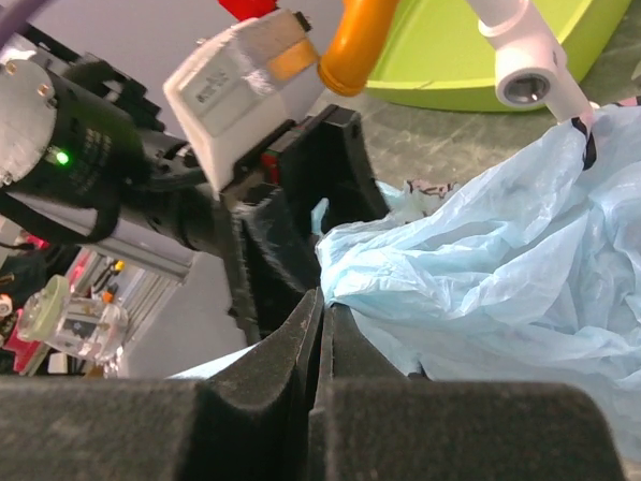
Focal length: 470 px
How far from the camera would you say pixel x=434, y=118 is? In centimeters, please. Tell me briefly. It's roughly 55.4 cm from the lens.
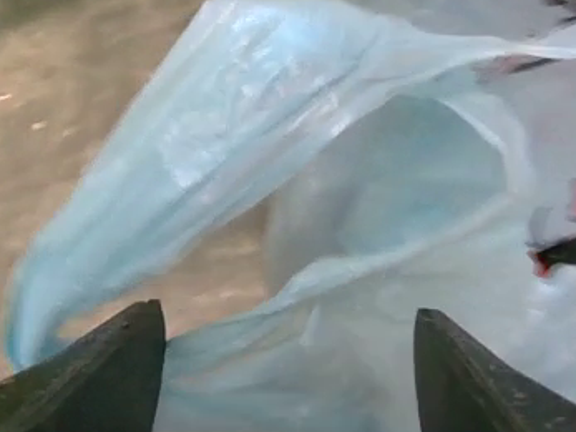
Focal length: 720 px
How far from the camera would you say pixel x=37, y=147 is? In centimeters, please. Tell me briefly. It's roughly 27.4 cm from the lens.
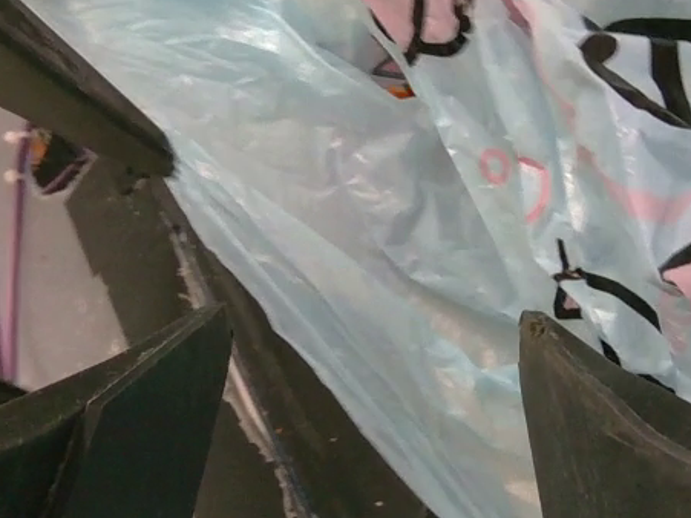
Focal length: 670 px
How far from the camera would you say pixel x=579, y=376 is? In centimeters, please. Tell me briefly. It's roughly 10.0 cm from the lens.
